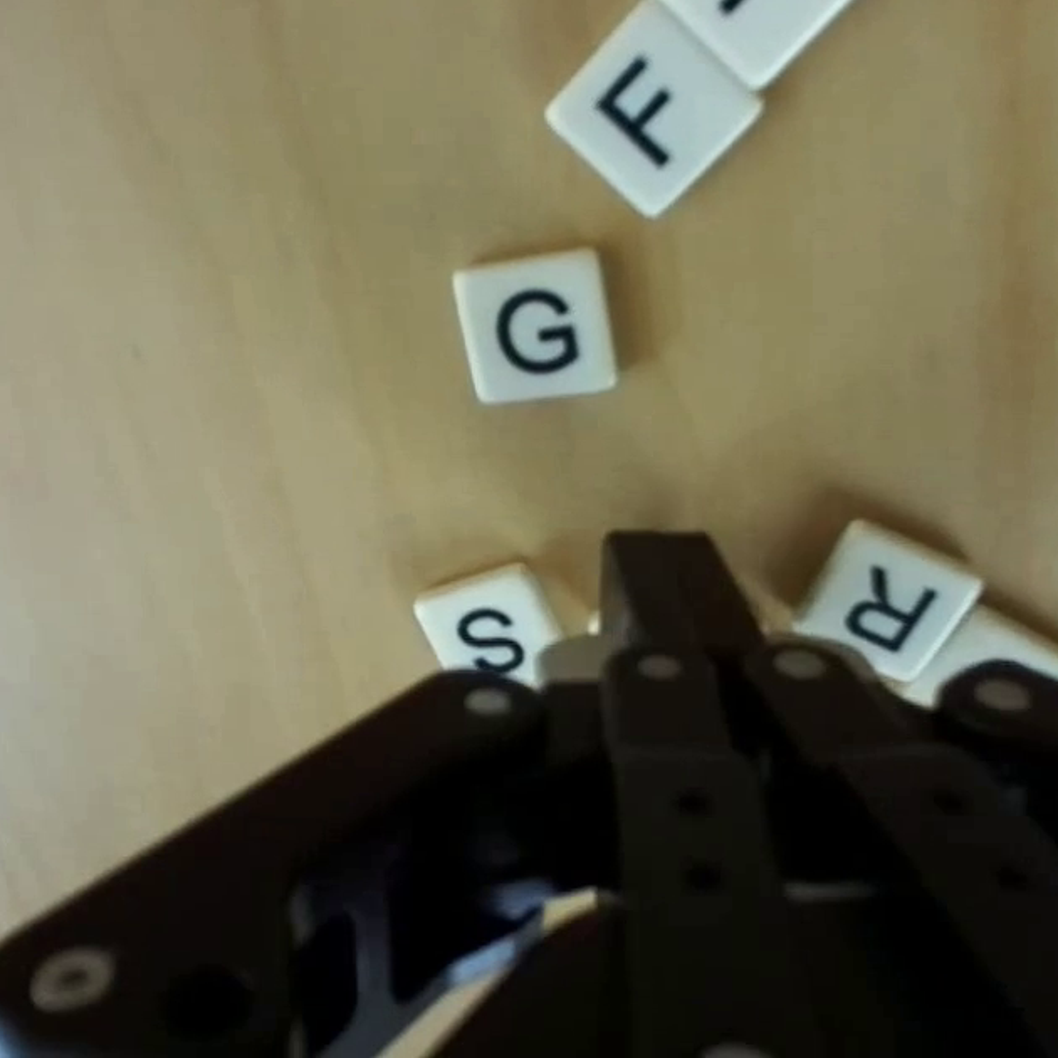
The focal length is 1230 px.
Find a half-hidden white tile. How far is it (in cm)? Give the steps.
Location: (895, 593)
Edge pixels: (824, 570), (947, 634)
Apparent size = sqrt((947 - 824)^2 + (634 - 570)^2) = 139 px
Actual size: about 1.8 cm
Depth = focal length * actual size / apparent size = 1230 * 1.8 / 139 = 15.9 cm
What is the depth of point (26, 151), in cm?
16.8
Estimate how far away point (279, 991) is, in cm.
8.6
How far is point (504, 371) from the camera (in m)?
0.162
